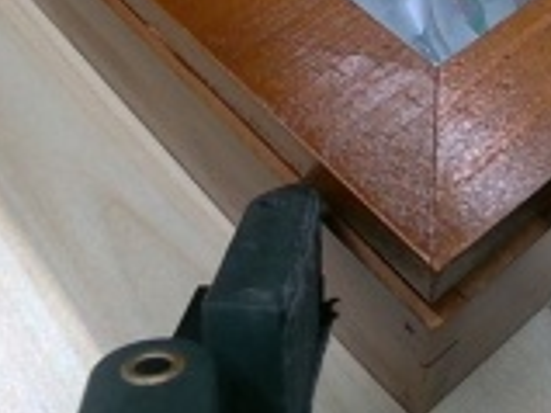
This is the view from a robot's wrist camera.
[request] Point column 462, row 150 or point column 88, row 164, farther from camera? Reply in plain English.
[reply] Ranking point column 462, row 150 and point column 88, row 164 by depth, the farther comes out as point column 88, row 164.
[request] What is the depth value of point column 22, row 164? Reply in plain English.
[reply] Seen from the camera, point column 22, row 164 lies at a depth of 175mm.
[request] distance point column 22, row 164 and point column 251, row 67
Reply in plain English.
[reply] Between point column 22, row 164 and point column 251, row 67, the distance is 95mm.
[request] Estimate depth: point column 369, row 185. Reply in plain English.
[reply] The depth of point column 369, row 185 is 86mm.
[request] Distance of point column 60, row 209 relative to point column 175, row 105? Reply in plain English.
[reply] Taking depth into account, point column 175, row 105 and point column 60, row 209 are 46mm apart.
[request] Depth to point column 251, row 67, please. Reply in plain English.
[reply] In this image, the depth of point column 251, row 67 is roughly 97mm.
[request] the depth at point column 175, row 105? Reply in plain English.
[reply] Point column 175, row 105 sits 136mm from the camera.
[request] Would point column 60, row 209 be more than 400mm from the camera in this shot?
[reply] no
